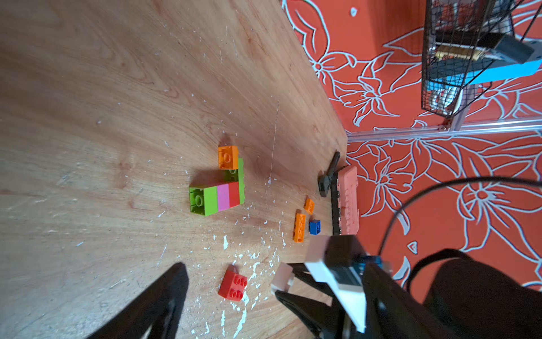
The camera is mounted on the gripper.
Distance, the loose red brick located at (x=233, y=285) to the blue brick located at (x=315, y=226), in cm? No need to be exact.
about 30cm
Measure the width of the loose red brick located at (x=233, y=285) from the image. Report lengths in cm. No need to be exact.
about 4cm
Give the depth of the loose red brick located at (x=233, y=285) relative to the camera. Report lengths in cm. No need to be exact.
about 28cm
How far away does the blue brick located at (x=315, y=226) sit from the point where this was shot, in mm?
about 529mm
